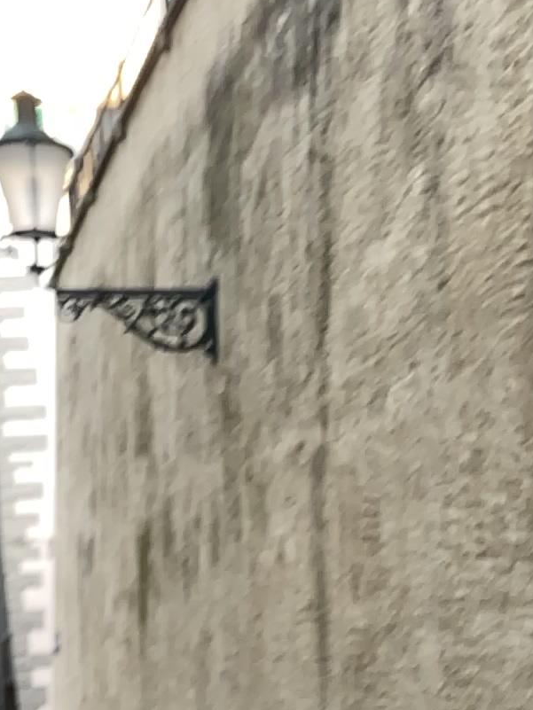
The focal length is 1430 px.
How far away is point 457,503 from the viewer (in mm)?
4357

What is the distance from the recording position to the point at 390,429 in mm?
4928

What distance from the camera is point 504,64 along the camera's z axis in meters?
4.20

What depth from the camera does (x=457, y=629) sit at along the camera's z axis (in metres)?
4.31

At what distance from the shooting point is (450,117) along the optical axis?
4.58 meters
